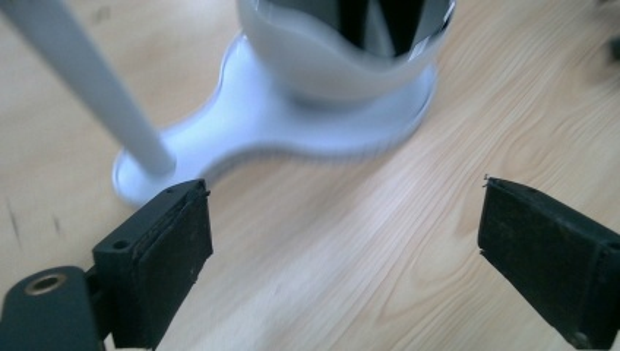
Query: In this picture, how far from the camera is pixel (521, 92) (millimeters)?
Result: 255
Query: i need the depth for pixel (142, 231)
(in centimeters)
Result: 7
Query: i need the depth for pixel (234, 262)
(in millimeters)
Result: 183
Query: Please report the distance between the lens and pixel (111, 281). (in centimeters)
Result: 6
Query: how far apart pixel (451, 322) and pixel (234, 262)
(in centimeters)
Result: 12
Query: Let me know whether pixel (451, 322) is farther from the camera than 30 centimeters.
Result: No
